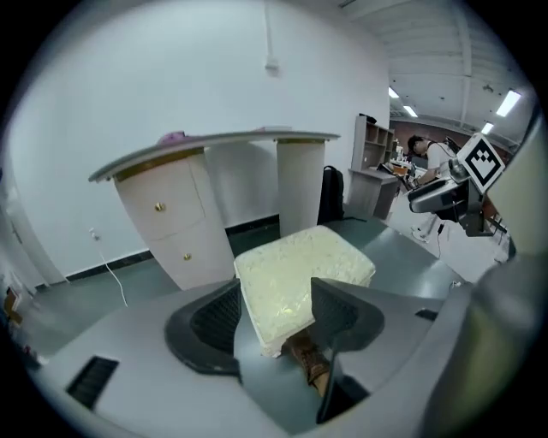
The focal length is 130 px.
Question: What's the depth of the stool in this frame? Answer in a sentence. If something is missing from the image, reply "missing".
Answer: The stool sits about 0.316 metres away.

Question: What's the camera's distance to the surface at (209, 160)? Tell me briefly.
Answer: Roughly 0.788 metres.

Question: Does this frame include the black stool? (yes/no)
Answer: No.

